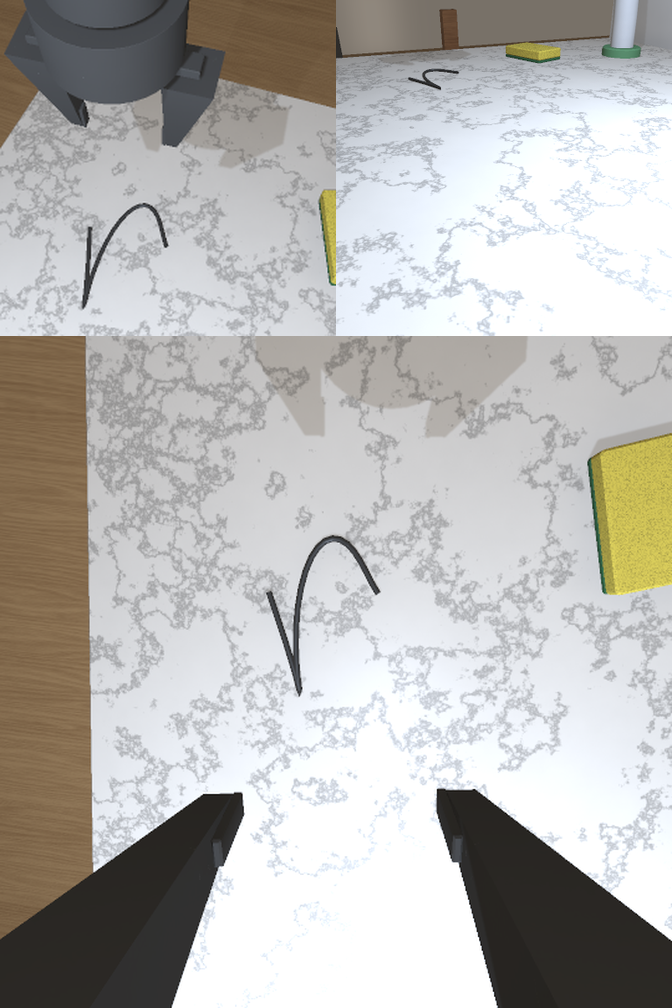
Please identify which of the sponge at (650, 512) and pixel (5, 699) is nearest the camera. Format: JSON
Answer:
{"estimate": "sponge at (650, 512)"}
Pixel (231, 423) is how far from the camera? In centimeters, please. Round it. Format: JSON
Answer:
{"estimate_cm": 38}
How far does pixel (31, 840) lie from the point of view of this shot? In centimeters, please. Round it. Format: JSON
Answer:
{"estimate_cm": 133}
Distance of pixel (340, 978) from the lens? In centimeters, please. Round it. Format: JSON
Answer:
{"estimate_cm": 48}
What's the camera's distance to pixel (422, 462)? In centimeters, please. Round it. Format: JSON
Answer:
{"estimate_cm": 37}
Is pixel (252, 439) less than 90 centimetres from the camera? Format: JSON
Answer:
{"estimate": true}
Check whether the distance from the camera to pixel (446, 991) exceeds 90 centimetres. Format: JSON
Answer:
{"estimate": false}
